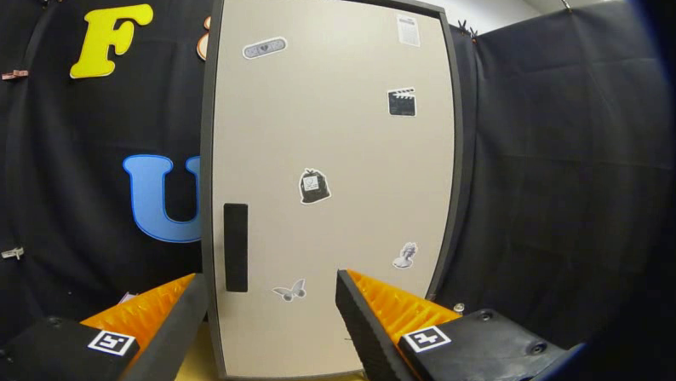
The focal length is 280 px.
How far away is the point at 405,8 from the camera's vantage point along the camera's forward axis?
356 millimetres

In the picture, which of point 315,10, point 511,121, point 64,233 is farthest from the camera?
point 511,121

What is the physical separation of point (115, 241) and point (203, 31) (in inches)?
33.74

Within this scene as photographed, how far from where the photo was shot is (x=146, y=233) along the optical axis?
0.715 m

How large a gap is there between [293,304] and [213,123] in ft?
1.048

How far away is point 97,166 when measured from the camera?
61.5 cm

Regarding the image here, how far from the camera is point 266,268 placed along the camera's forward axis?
0.364 metres

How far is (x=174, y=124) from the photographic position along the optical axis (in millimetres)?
706

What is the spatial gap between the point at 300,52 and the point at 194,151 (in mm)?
576

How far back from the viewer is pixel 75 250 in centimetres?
60.9

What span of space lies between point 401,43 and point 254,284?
457 millimetres

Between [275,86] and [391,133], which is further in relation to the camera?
[391,133]

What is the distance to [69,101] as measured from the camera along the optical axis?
0.526 m

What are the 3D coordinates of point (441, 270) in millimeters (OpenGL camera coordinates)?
(185, -160, -447)

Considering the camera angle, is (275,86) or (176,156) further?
(176,156)

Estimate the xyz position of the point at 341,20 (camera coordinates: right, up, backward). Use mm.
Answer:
(20, 274, -333)

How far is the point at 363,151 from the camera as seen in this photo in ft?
1.213

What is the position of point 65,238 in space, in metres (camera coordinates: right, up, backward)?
(-0.876, -0.231, -0.585)

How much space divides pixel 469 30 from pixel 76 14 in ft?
5.870

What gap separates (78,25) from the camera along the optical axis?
465mm

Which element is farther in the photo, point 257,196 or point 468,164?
point 468,164

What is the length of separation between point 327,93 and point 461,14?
137.2cm

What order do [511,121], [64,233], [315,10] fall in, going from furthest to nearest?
[511,121], [64,233], [315,10]
